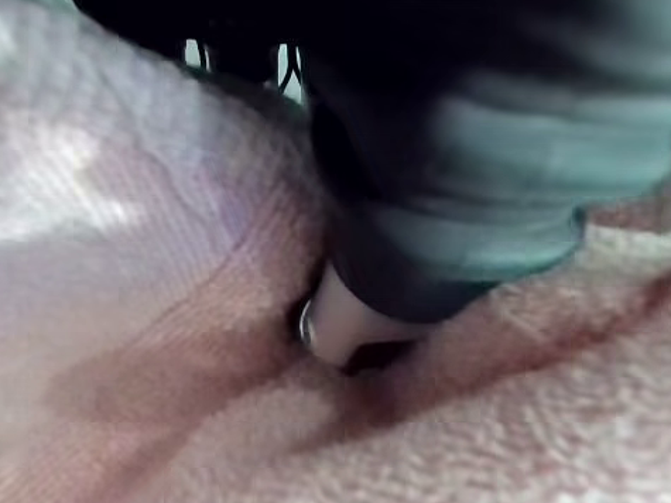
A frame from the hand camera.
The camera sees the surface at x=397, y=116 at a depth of 2.8 inches.
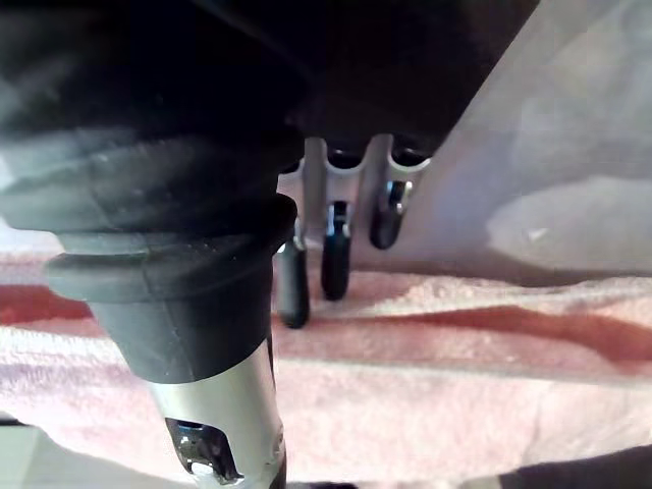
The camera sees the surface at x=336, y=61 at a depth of 2.5 inches.
